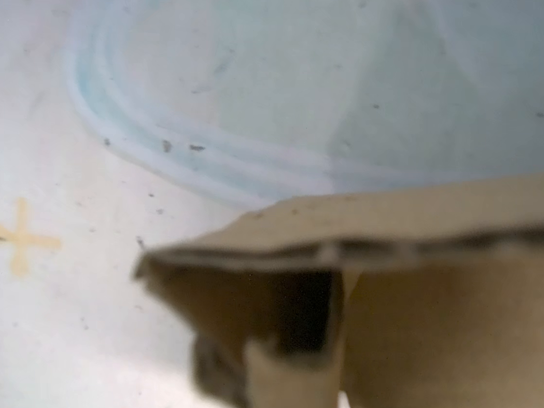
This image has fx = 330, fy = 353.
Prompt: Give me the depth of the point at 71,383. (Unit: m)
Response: 0.118 metres.

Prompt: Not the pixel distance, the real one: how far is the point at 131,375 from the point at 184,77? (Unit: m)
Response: 0.092 metres.

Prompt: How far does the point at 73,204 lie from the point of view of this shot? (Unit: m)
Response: 0.114 metres.

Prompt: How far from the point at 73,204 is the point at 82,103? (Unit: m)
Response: 0.029 metres.

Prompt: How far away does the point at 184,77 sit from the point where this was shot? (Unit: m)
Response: 0.105 metres.

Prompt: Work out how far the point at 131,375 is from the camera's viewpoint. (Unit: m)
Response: 0.114 metres.

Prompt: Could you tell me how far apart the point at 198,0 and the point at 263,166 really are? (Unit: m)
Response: 0.047 metres.

